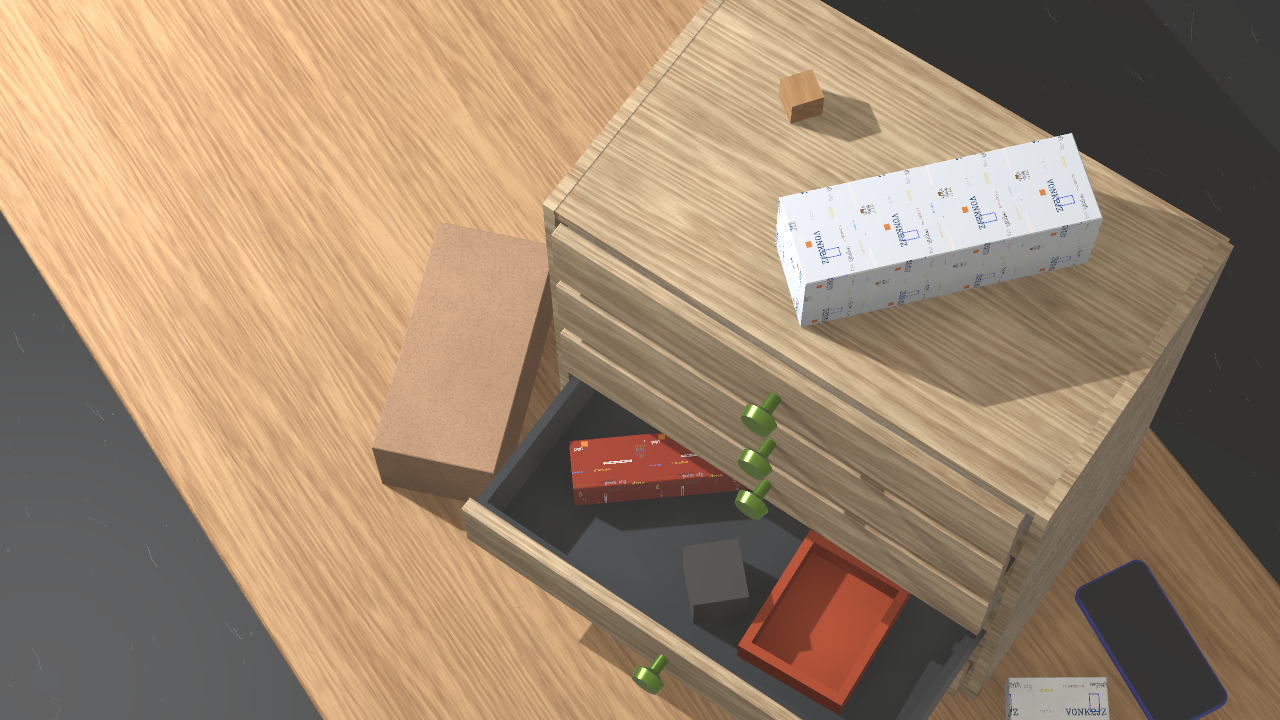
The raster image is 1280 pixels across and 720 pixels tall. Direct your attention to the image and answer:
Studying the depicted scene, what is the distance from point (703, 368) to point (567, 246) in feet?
0.45

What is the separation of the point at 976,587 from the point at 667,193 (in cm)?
37.6

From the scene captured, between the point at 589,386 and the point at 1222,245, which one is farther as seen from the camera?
the point at 589,386

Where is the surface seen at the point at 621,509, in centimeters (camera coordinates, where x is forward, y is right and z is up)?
(206.0, -1.6, -12.6)

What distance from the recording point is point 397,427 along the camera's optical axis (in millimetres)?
2106

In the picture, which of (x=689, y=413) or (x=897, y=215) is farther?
(x=689, y=413)

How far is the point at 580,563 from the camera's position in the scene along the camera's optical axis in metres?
2.04

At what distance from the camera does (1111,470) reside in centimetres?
197.4

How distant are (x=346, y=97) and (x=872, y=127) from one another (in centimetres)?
69.6

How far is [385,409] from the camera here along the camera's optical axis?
6.933ft

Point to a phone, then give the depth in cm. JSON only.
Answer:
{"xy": [1150, 644], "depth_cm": 210.2}

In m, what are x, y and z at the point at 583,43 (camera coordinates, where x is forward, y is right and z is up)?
(2.362, -0.054, 0.305)

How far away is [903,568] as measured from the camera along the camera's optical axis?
1.90 m

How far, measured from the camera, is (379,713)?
2092 mm

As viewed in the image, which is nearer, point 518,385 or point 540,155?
point 518,385

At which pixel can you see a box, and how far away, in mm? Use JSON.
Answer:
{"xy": [936, 229], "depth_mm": 1703}

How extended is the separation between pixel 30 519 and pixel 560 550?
126.0cm

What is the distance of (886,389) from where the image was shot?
173.0 cm

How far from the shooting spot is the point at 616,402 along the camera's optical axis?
2.00 meters
